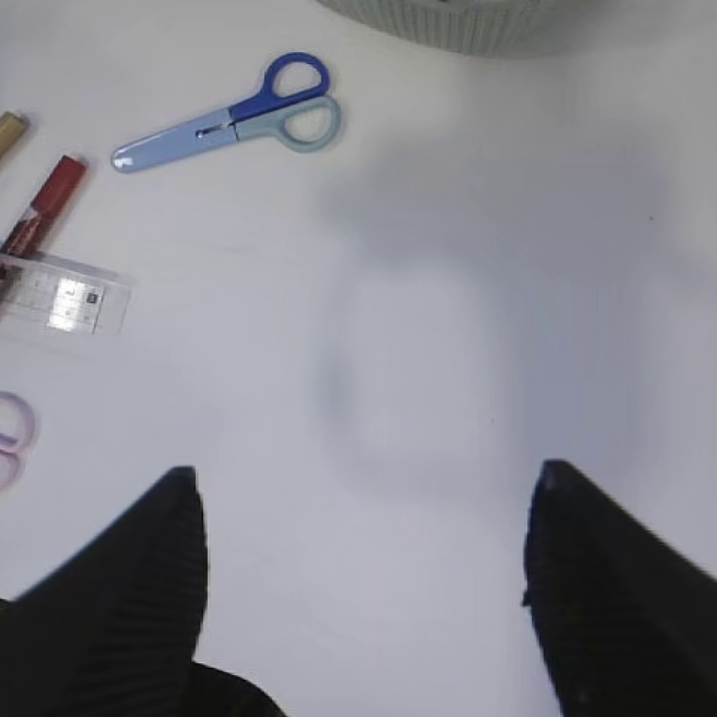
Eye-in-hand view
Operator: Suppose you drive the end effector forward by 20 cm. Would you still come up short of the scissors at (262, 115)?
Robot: Yes.
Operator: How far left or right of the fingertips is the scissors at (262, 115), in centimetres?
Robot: 4.6 cm left.
